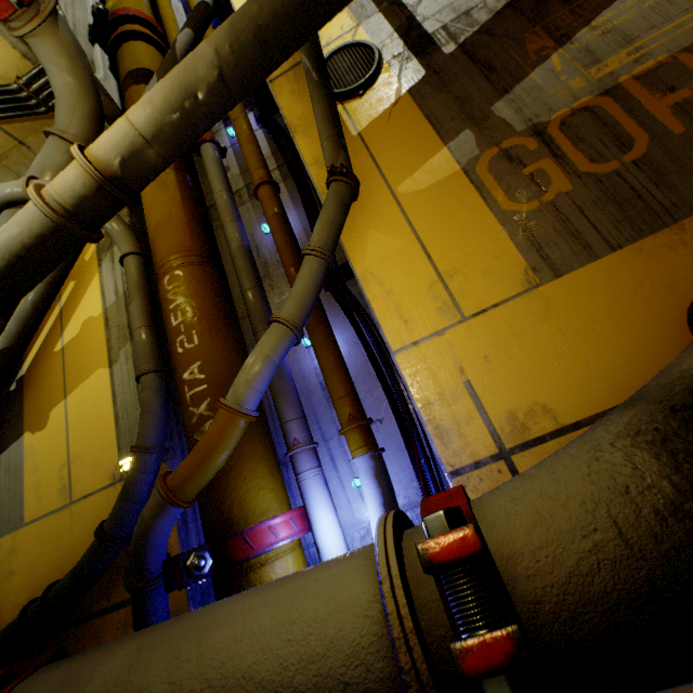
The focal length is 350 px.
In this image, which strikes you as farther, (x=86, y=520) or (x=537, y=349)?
(x=86, y=520)

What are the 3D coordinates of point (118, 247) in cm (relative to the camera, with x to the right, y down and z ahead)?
(-269, -117, 408)

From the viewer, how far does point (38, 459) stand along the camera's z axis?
12.7 feet

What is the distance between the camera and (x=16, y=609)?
3.42 meters

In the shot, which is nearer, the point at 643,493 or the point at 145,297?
the point at 643,493

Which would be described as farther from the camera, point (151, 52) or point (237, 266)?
point (151, 52)

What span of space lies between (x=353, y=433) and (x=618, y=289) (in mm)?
2333

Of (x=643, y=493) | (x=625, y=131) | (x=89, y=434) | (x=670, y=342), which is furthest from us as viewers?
(x=89, y=434)

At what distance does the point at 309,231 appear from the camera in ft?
13.8

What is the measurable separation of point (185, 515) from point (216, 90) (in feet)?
12.8

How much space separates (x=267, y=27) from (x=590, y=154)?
2.97 m

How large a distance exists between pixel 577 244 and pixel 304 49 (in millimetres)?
3484

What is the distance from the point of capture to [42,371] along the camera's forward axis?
4258 mm

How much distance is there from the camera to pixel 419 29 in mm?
3955

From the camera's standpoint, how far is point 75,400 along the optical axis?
13.0 feet

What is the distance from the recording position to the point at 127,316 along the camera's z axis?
4086 mm

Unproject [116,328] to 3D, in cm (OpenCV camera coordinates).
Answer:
(-271, -21, 409)

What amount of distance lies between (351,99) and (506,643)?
476 centimetres

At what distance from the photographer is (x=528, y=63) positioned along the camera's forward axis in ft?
11.1

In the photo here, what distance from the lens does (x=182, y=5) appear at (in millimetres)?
6570

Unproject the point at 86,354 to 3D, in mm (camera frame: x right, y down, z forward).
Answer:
(-3094, 96, 4117)

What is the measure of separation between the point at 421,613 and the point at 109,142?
405 cm

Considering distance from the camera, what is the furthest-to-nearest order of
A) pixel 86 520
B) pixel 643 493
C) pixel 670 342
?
pixel 86 520, pixel 670 342, pixel 643 493
